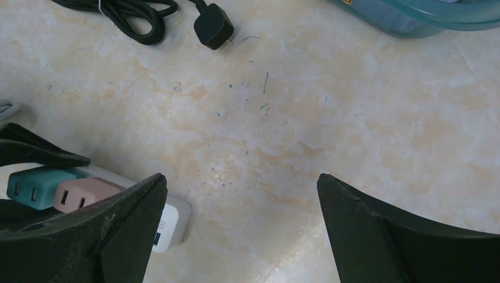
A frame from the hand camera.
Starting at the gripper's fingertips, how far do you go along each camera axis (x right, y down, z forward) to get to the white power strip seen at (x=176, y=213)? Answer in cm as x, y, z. (-6.8, 4.8, 9.9)
